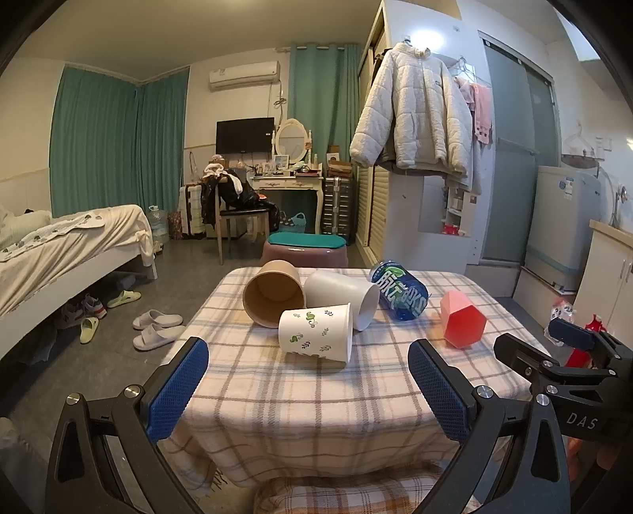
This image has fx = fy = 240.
Prompt: What distance separates point (213, 301) from point (495, 253) in meters?
Response: 1.82 m

Prompt: What distance separates point (258, 72) from point (486, 138) in meters?
Response: 2.58 m

Prompt: What distance separates point (211, 109) from point (440, 184) in meters?
Response: 2.84 m

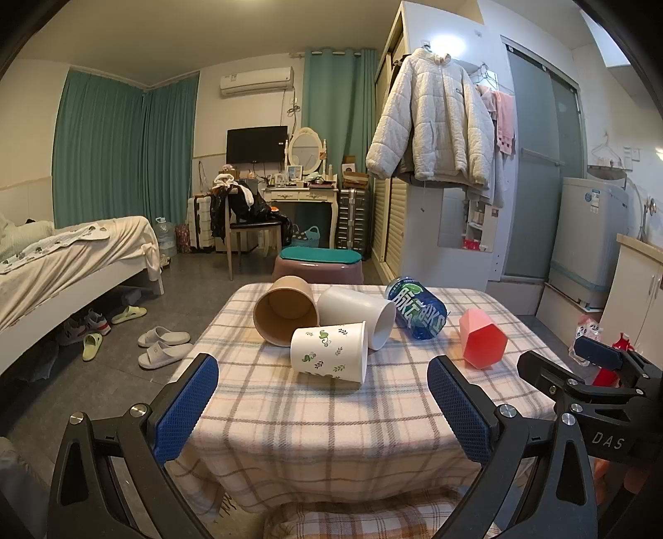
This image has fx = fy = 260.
Prompt: What distance separates point (153, 131) from point (374, 173) in meters?
Response: 3.54 m

Prompt: What distance separates point (249, 331) from point (380, 296) in meters?
Response: 0.27 m

Prompt: What distance separates point (408, 355) from point (255, 97) in meters?
Response: 3.25 m

